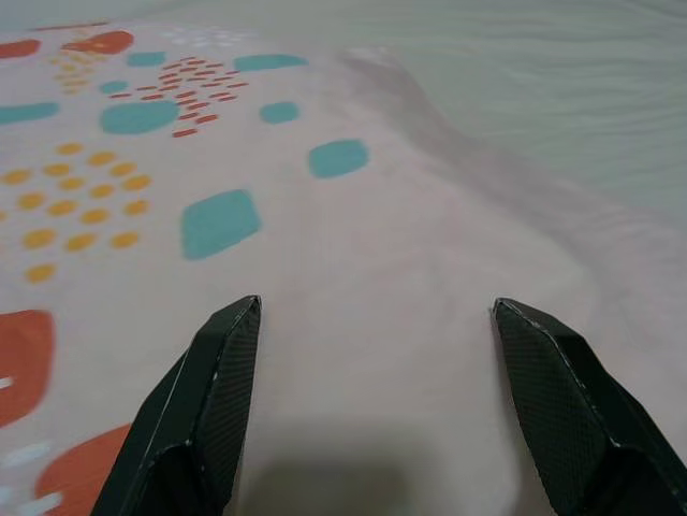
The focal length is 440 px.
how far away is the spotted cover at (x=216, y=220) from pixel (x=469, y=219)
Use a full sentence.
Pixel (x=469, y=219) and the spotted cover at (x=216, y=220) sit about 80 mm from each other.
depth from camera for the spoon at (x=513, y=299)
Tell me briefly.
There isn't a spoon in this view.
Need depth of pixel (x=167, y=418) from the camera. Use a full sentence.
The estimated depth of pixel (x=167, y=418) from the camera is 69 mm.
